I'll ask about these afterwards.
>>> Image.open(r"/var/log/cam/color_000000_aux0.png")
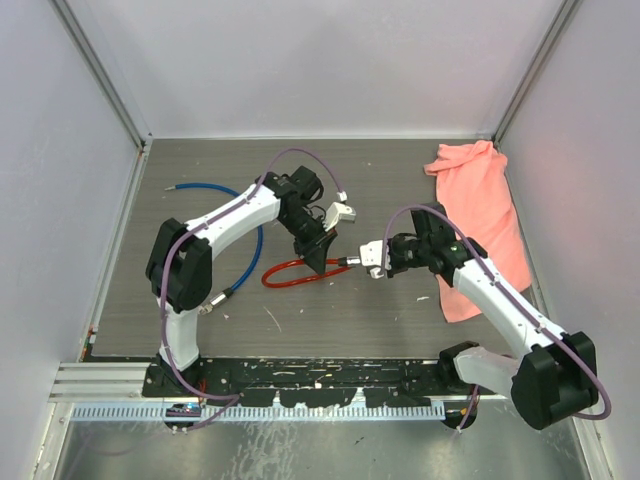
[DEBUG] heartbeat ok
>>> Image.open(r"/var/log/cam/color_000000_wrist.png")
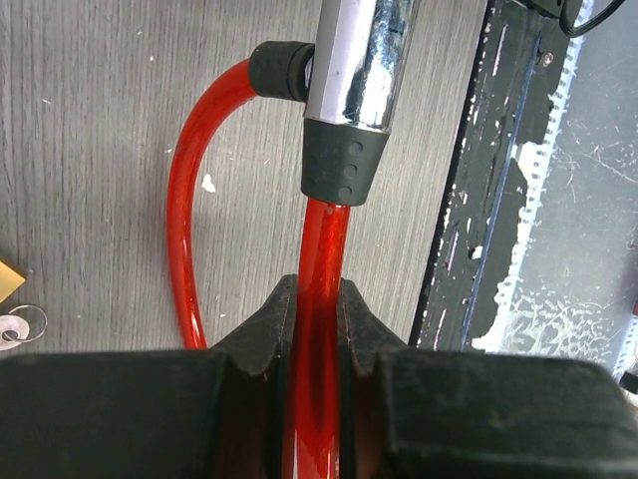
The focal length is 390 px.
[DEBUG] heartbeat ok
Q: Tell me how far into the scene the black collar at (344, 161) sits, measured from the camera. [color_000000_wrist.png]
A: Close to 4.0in.
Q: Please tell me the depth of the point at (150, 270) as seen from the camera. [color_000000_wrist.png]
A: Maybe 8.5in.
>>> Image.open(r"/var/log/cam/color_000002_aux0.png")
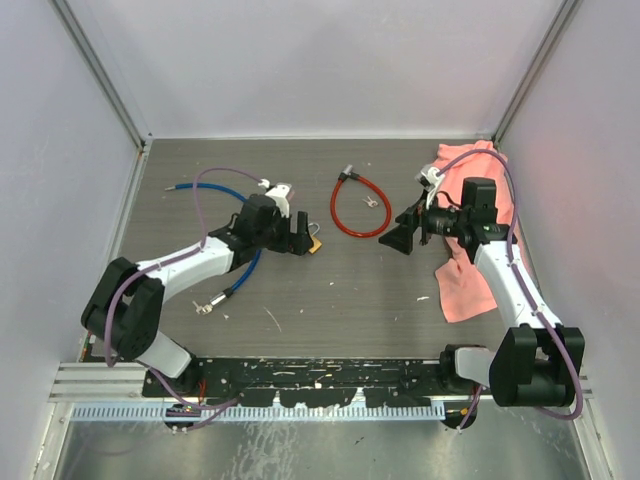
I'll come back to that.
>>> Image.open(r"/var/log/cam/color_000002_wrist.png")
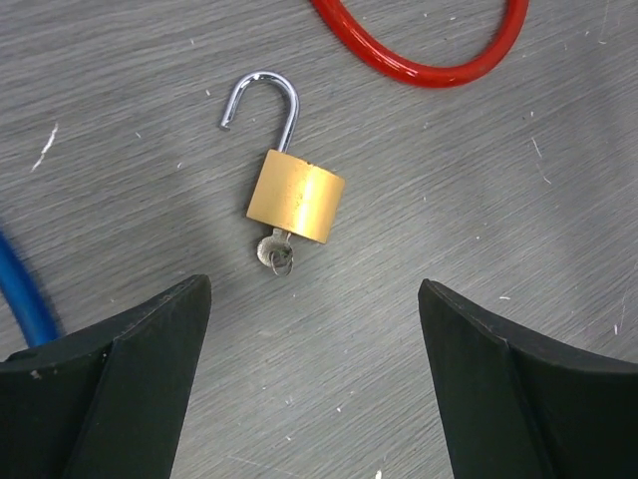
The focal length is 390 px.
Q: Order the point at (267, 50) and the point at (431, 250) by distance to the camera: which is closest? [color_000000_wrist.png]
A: Going with the point at (267, 50).
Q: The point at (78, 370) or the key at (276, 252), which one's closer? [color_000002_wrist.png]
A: It's the point at (78, 370).
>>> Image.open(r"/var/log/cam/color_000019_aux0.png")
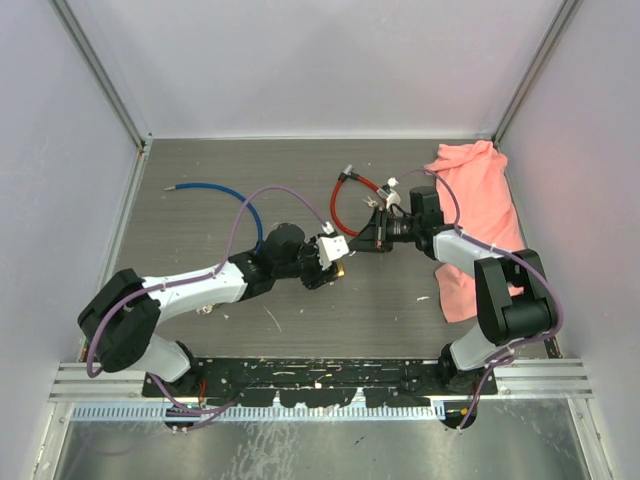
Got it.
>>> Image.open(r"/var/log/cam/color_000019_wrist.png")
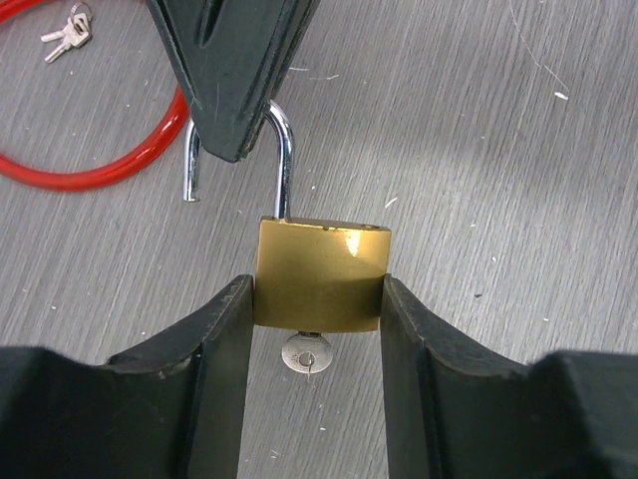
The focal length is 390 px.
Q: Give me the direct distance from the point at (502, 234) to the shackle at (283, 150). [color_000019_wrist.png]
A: Around 6.3in.
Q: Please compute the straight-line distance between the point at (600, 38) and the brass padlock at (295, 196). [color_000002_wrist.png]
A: Around 11.4in.
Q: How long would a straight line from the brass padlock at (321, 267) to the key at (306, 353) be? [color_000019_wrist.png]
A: It comes to 1.4in.
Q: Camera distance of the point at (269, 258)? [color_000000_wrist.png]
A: 10.0in from the camera.
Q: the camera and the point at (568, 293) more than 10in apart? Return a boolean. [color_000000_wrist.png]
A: True
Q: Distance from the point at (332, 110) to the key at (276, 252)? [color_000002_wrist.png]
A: I'd say 3.6in.
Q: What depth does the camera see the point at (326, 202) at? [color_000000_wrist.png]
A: Its depth is about 4.2in.
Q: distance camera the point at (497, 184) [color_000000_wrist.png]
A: The camera is 13.7in from the point at (497, 184).
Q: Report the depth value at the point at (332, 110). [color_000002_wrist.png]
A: That's 9.2in.
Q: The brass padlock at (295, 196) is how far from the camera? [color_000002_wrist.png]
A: Approximately 8.3in.
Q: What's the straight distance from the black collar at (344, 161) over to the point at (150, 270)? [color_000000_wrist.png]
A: roughly 6.2in
